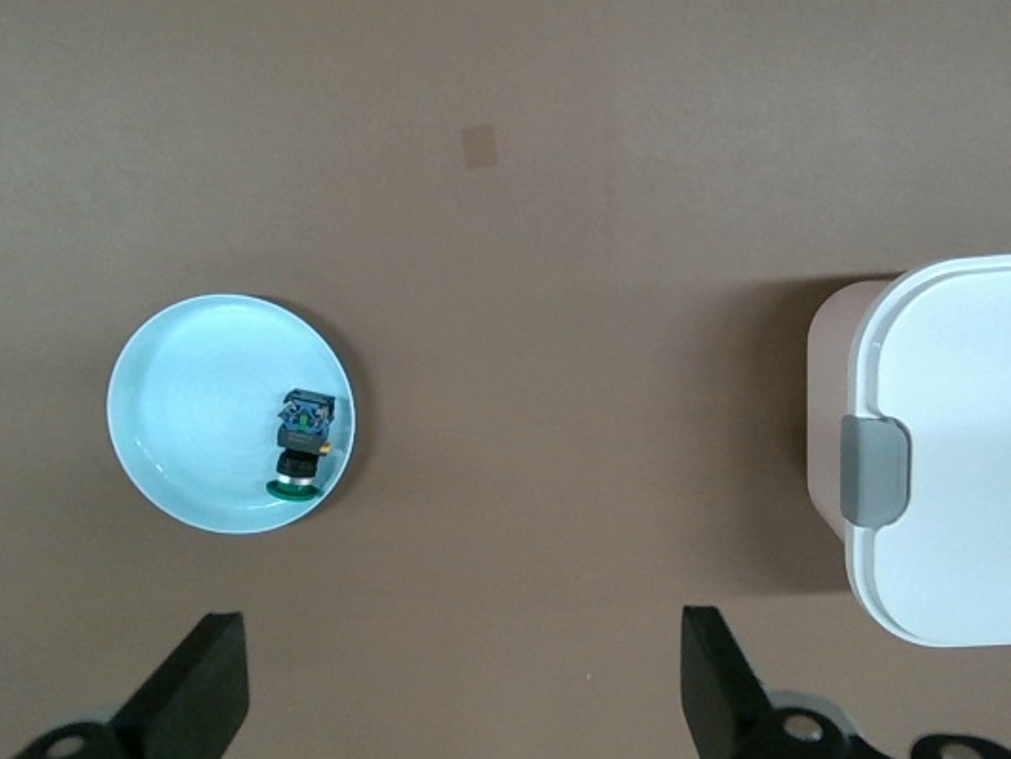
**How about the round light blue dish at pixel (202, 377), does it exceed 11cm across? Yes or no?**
yes

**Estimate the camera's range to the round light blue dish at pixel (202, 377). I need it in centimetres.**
56.1cm

